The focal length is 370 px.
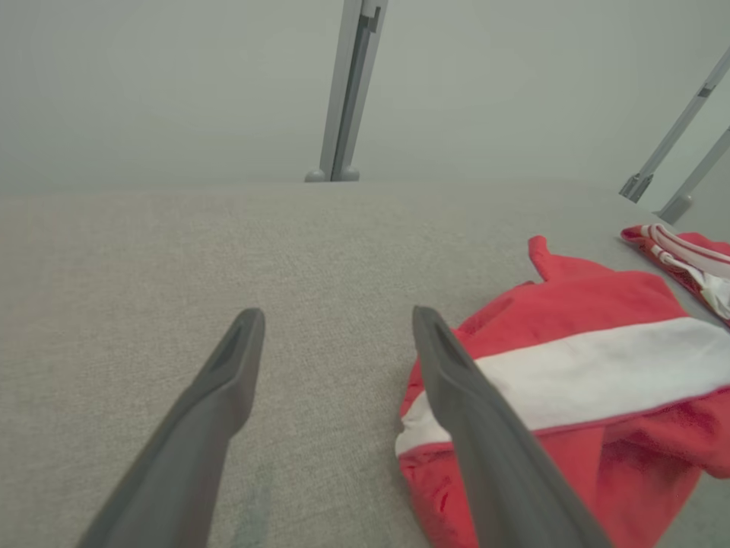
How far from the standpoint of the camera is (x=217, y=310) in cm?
23.5

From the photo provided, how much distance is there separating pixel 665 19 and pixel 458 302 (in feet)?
3.219

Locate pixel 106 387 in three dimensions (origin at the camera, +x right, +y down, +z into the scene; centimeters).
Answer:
(-13.3, 5.9, 18.1)

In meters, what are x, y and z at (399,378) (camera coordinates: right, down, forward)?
(0.021, 0.063, 0.225)

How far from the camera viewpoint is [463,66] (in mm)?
715

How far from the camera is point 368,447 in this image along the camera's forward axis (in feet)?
0.622

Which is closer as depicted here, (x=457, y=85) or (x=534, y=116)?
(x=457, y=85)

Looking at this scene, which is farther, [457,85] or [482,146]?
[482,146]

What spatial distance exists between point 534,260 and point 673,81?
1103mm

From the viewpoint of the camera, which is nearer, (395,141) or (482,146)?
(395,141)

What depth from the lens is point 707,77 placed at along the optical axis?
1012 millimetres

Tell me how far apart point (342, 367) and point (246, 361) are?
14.4 centimetres

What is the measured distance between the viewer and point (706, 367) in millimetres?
176

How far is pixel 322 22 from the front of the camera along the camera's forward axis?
562 mm

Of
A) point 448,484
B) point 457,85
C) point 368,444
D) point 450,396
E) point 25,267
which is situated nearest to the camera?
point 450,396

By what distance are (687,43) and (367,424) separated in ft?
3.974

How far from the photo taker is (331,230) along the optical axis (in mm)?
335

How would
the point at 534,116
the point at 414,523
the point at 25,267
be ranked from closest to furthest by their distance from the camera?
the point at 414,523 < the point at 25,267 < the point at 534,116

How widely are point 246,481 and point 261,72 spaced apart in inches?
22.78

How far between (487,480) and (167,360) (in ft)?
0.627

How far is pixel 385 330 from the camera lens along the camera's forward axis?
9.90 inches

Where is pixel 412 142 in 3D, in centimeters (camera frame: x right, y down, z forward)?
(9.6, -26.9, 78.4)

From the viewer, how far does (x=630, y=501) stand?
0.545 ft
